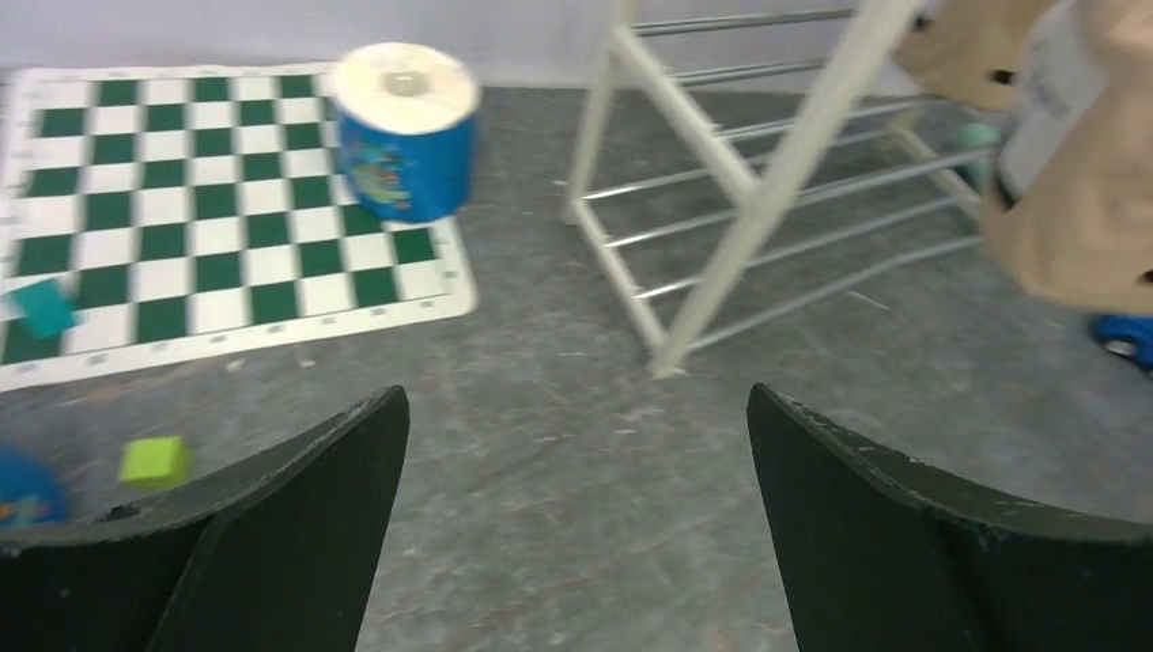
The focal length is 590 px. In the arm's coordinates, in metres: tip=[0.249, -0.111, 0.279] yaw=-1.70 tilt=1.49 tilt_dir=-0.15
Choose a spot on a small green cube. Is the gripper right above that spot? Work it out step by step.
Small green cube: at (158, 455)
Where the gripper would land: (499, 600)
Error right in the picture ≈ -0.211 m
Error up in the picture ≈ 0.069 m
Picture right, in the arm's axes = (cos(yaw), sin(yaw)) = (cos(-1.70), sin(-1.70)) = (-0.129, -0.992)
Picture up, in the arm's axes = (-sin(yaw), cos(yaw)) = (0.992, -0.129)
Move = error right × picture right + error up × picture up = -0.211 × (-0.129, -0.992) + 0.069 × (0.992, -0.129) = (0.096, 0.200) m
Goal = tip + move = (0.249, -0.111) + (0.096, 0.200) = (0.345, 0.089) m
Distance to move = √(0.096² + 0.200²) = 0.222 m
Lined up (within 0.02 m)? 0.222 ≥ 0.02, so no
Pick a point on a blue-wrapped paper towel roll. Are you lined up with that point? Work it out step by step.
Blue-wrapped paper towel roll: at (405, 91)
Where the gripper would land: (499, 600)
Error right in the picture ≈ -0.105 m
Error up in the picture ≈ 0.337 m
Picture right, in the arm's axes = (cos(yaw), sin(yaw)) = (cos(-1.70), sin(-1.70)) = (-0.129, -0.992)
Picture up, in the arm's axes = (-sin(yaw), cos(yaw)) = (0.992, -0.129)
Move = error right × picture right + error up × picture up = -0.105 × (-0.129, -0.992) + 0.337 × (0.992, -0.129) = (0.348, 0.061) m
Goal = tip + move = (0.249, -0.111) + (0.348, 0.061) = (0.597, -0.050) m
Distance to move = √(0.348² + 0.061²) = 0.353 m
Lined up (within 0.02 m)? 0.353 ≥ 0.02, so no
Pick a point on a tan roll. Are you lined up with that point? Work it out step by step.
Tan roll: at (963, 46)
Where the gripper would land: (499, 600)
Error right in the picture ≈ 0.275 m
Error up in the picture ≈ 0.316 m
Picture right, in the arm's axes = (cos(yaw), sin(yaw)) = (cos(-1.70), sin(-1.70)) = (-0.129, -0.992)
Picture up, in the arm's axes = (-sin(yaw), cos(yaw)) = (0.992, -0.129)
Move = error right × picture right + error up × picture up = 0.275 × (-0.129, -0.992) + 0.316 × (0.992, -0.129) = (0.278, -0.314) m
Goal = tip + move = (0.249, -0.111) + (0.278, -0.314) = (0.527, -0.425) m
Distance to move = √(0.278² + (-0.314)²) = 0.419 m
Lined up (within 0.02 m)? 0.419 ≥ 0.02, so no
